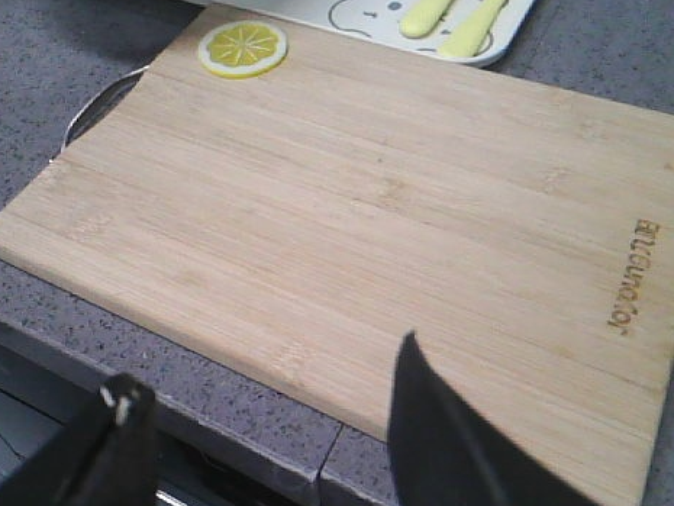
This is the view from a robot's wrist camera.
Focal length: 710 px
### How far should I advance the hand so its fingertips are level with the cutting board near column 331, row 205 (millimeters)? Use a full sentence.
The forward offset of the cutting board near column 331, row 205 from the gripper's fingertips along the tool axis is 258 mm.

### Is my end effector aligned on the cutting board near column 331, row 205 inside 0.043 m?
No.

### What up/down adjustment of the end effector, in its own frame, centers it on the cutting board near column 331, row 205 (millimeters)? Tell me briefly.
Shift 51 mm down.

